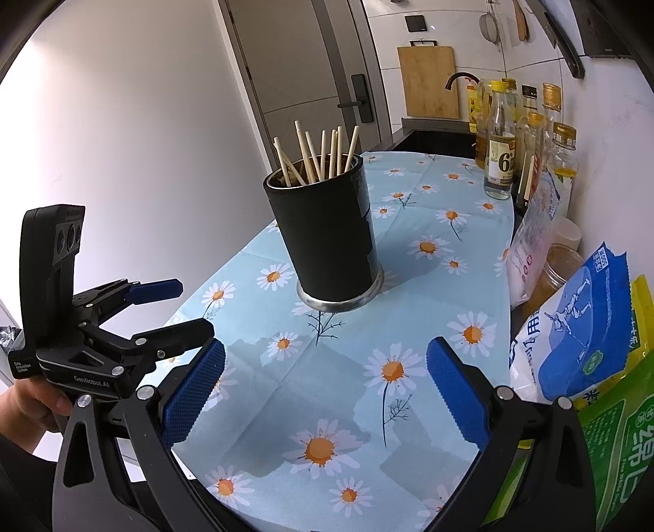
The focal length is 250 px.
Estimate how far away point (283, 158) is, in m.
0.272
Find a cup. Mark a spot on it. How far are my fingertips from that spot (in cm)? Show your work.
Where the fingertips would meet: at (326, 340), depth ~ 12.9 cm
Cup: at (323, 218), depth ~ 23.4 cm
Forward = object depth - fingertip depth = 23.4 - 12.9 = 10.5 cm
Right of the fingertips ~ -0.2 cm
Down from the fingertips ~ -8.6 cm
Straight-line distance = sqrt(forward**2 + right**2 + down**2) = sqrt(10.5**2 + (-0.2)**2 + (-8.6)**2) = 13.6 cm
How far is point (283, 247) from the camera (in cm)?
44.5
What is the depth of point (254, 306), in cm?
35.0
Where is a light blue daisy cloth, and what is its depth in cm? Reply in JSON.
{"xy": [325, 425], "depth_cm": 20.5}
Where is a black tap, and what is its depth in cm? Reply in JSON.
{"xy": [448, 85], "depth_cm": 66.8}
